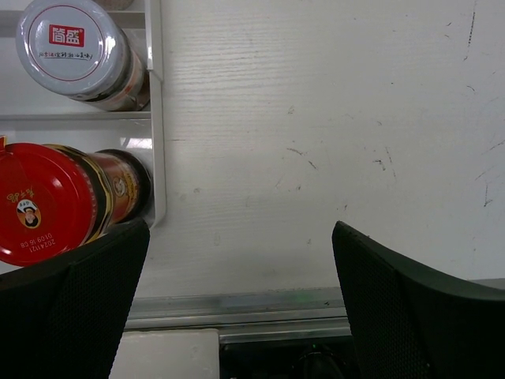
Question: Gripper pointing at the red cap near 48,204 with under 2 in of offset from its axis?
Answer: No.

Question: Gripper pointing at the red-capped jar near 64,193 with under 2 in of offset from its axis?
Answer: No.

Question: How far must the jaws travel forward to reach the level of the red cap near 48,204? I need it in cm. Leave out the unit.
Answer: 1.1

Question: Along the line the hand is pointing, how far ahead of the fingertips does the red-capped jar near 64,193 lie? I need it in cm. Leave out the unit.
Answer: 1.5

